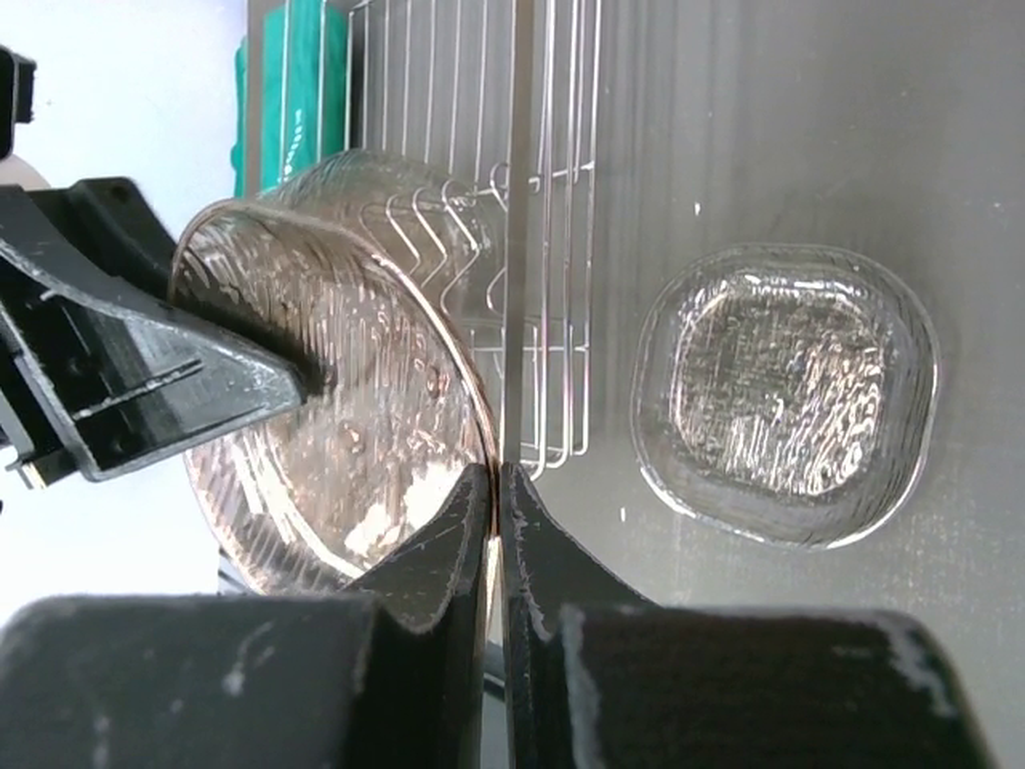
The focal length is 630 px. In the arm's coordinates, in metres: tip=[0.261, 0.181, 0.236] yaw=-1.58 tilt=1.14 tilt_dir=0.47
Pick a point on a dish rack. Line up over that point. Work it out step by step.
Dish rack: pixel (478, 88)
Where the gripper would land: (813, 453)
Error right in the picture ≈ -0.234 m
Error up in the picture ≈ 0.270 m
Picture right, in the arm's axes = (cos(yaw), sin(yaw)) = (cos(-1.58), sin(-1.58)) = (-0.009, -1.000)
Picture up, in the arm's axes = (-sin(yaw), cos(yaw)) = (1.000, -0.009)
Move = error right × picture right + error up × picture up = -0.234 × (-0.009, -1.000) + 0.270 × (1.000, -0.009) = (0.272, 0.232) m
New position = tip + move = (0.261, 0.181) + (0.272, 0.232) = (0.533, 0.413) m
Distance to move = √(0.272² + 0.232²) = 0.358 m
Lined up already (within 0.02 m)? 0.358 ≥ 0.02, so no
